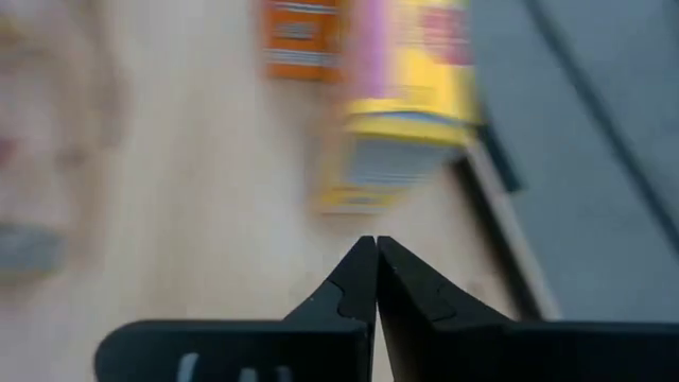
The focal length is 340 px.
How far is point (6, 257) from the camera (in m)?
0.31
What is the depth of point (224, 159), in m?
0.22
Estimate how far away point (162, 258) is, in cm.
19.6
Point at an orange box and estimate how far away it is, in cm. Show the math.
Location: (295, 17)
Edges: (266, 39), (326, 39)
Size in the image = 326 - 266 = 60 px
True size ≈ 3.5 cm
Depth = focal length × true size / size in the image = 340 × 3.5 / 60 = 19.8 cm
